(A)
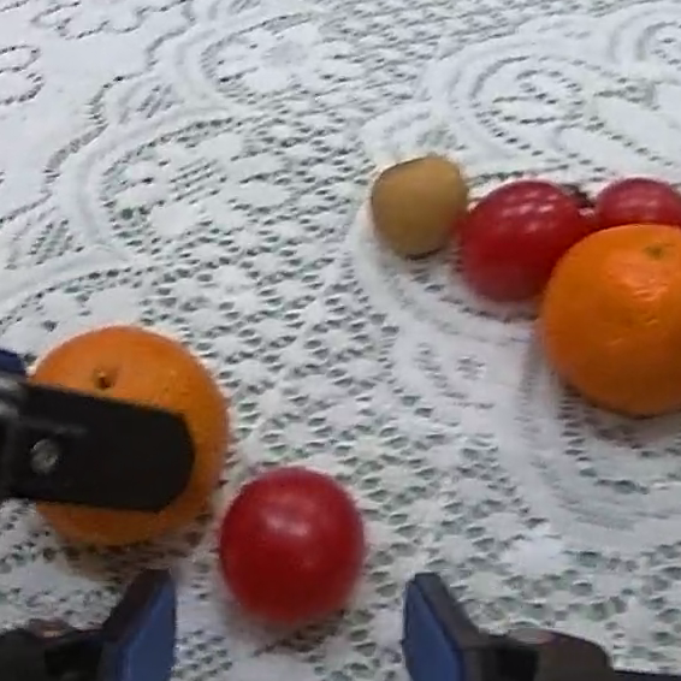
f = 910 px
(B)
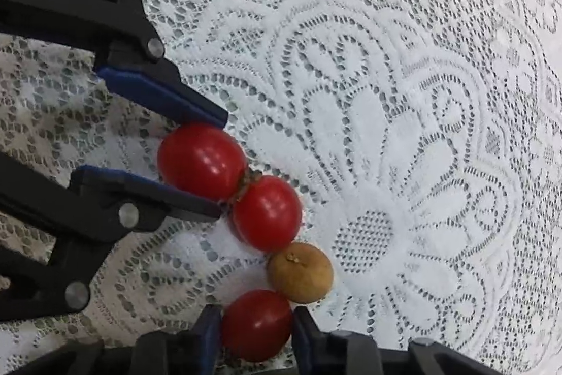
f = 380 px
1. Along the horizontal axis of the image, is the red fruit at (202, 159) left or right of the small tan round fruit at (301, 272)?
left
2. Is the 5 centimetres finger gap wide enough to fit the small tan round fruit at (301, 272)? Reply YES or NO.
YES
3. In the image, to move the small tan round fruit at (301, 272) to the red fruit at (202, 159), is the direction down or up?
up
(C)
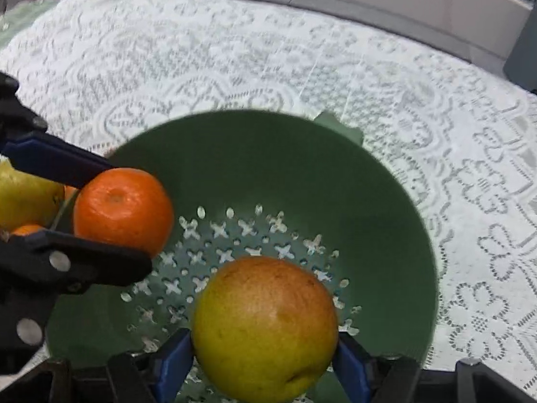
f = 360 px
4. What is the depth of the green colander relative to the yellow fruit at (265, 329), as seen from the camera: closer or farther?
farther
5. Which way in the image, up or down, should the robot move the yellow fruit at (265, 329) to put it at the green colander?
up
